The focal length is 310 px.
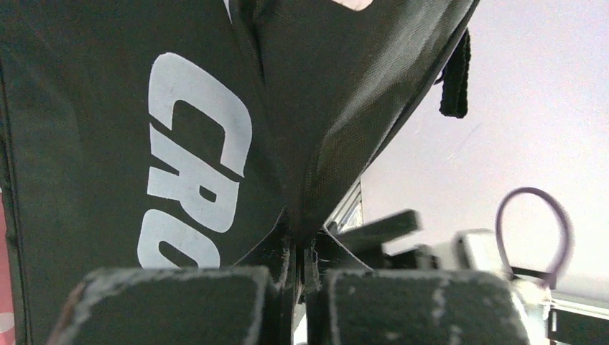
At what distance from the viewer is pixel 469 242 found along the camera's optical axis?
0.837 feet

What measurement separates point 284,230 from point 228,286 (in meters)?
0.07

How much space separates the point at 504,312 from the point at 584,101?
0.80 meters

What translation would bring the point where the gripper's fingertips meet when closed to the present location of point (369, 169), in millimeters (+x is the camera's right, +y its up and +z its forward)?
(181, 29, 730)

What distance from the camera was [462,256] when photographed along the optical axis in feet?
0.87

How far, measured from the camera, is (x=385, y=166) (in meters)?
0.85

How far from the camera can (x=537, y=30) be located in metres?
0.60

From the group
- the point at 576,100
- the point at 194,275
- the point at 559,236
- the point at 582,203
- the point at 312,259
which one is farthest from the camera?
the point at 559,236

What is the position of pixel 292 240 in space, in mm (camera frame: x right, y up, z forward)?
(-4, -21, 98)

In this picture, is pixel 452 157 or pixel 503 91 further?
pixel 452 157

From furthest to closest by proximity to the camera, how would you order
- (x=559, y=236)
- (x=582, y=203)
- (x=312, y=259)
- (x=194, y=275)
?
(x=559, y=236) > (x=582, y=203) > (x=312, y=259) > (x=194, y=275)

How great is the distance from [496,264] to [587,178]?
2.000ft

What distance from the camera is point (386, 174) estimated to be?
33.93 inches

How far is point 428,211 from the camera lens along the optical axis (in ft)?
2.78

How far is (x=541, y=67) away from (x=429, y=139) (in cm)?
26.1

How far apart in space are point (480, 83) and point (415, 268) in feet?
1.79

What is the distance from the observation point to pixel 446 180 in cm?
79.2

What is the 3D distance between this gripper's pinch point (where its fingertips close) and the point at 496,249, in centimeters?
19.3

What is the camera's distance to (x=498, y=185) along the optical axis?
738 millimetres

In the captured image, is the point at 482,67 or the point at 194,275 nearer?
the point at 194,275

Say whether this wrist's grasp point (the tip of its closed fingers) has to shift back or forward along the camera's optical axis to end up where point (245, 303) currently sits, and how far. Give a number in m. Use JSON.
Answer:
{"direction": "back", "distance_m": 0.117}

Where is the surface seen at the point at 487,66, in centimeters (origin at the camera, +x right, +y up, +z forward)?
(38.8, 22.8, 65.4)

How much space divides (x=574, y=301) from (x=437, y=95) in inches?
22.49

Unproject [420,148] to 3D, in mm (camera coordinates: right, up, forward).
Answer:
(291, 64, 789)

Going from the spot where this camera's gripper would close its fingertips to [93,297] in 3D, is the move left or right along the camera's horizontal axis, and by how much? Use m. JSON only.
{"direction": "left", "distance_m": 0.020}

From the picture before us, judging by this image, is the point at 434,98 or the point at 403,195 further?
the point at 403,195

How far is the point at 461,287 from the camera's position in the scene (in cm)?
3.3
